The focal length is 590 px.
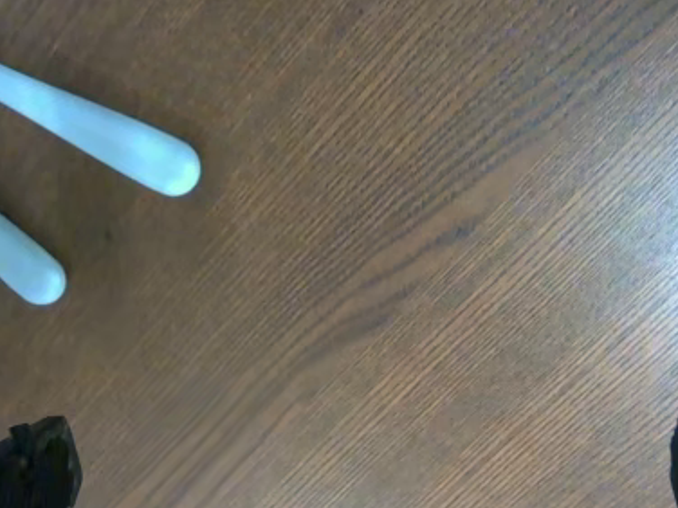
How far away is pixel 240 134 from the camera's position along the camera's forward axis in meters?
0.228

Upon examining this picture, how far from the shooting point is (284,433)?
25.4cm

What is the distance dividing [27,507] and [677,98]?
22.9 centimetres

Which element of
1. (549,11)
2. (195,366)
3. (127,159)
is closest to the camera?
(549,11)

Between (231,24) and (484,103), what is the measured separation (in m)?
0.100

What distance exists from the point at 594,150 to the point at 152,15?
6.91 inches

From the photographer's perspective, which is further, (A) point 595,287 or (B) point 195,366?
(B) point 195,366

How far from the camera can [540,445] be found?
24.3 cm

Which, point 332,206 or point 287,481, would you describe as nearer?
point 332,206

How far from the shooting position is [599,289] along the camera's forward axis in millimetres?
226

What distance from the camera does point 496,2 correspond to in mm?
208

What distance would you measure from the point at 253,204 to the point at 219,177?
0.056 feet

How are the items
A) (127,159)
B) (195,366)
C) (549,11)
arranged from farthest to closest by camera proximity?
(195,366) > (127,159) > (549,11)

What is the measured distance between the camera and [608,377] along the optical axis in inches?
9.21

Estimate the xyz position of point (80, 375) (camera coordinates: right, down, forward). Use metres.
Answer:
(-0.112, 0.053, 0.258)

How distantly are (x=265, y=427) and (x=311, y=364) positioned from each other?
0.117 feet

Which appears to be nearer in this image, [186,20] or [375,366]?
[186,20]

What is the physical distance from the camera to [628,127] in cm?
21.2

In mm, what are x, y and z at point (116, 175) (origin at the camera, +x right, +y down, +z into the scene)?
(-89, -32, 237)

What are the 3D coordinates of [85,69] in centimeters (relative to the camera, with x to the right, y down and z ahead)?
(-9.9, -7.3, 23.0)

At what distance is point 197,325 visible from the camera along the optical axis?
0.812ft

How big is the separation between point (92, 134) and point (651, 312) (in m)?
0.229

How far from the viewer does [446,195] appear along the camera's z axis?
0.225 meters
